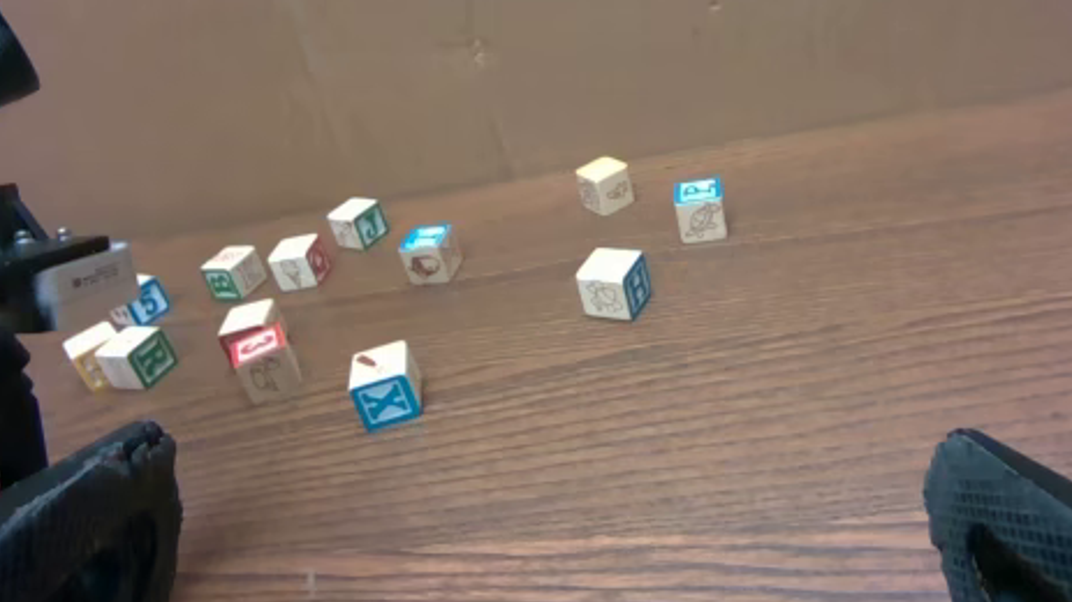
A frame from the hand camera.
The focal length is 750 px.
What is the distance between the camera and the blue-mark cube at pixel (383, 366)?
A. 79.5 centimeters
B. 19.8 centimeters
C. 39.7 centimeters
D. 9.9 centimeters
C.

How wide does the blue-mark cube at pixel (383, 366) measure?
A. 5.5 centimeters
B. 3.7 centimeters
B.

